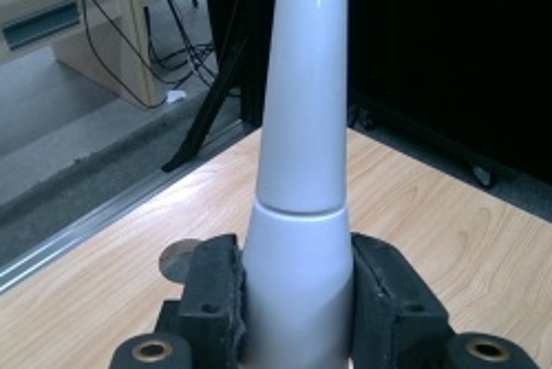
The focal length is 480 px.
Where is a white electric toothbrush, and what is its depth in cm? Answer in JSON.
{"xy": [296, 250], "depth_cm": 8.7}
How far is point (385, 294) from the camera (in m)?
0.081
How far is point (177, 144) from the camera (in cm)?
149.4
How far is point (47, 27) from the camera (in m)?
1.262
